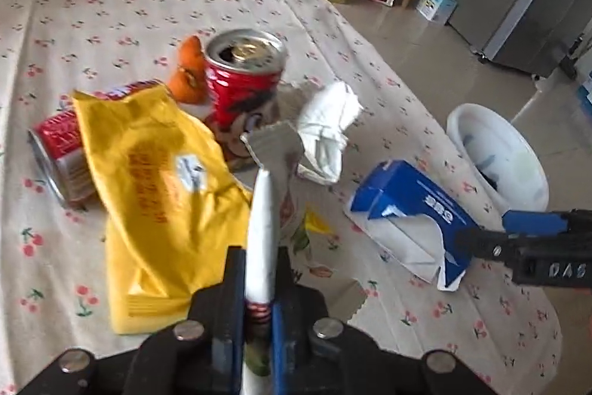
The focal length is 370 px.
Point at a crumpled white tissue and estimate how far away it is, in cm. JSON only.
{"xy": [329, 128], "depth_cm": 22.3}
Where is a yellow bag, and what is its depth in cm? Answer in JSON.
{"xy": [159, 197], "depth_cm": 16.6}
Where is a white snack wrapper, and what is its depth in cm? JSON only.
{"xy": [263, 233], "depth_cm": 8.8}
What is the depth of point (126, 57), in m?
0.29
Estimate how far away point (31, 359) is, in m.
0.14
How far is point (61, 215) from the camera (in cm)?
19.1
